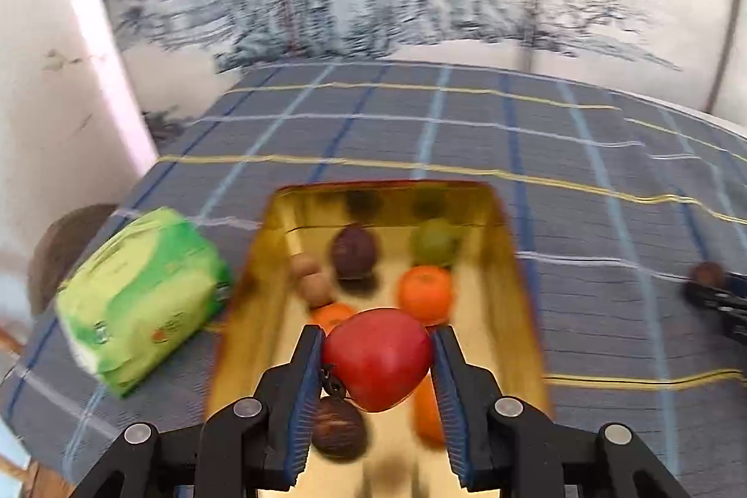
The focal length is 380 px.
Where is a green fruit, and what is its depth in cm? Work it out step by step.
Location: (434, 241)
Opposite edges: (411, 240), (460, 244)
Apparent span = sqrt((460 - 411)^2 + (244 - 240)^2) = 49 px
Physical span: about 3.6 cm
Distance from the camera = focal length * physical span / apparent span = 380 * 3.6 / 49 = 27.9 cm
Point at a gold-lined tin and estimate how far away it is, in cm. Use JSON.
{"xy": [510, 254], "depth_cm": 23.8}
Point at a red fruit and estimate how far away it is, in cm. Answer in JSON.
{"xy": [379, 357], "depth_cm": 9.8}
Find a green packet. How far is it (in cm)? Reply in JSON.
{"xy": [145, 296], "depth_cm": 21.8}
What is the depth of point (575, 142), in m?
0.419
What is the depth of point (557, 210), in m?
0.330
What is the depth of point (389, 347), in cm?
10.0
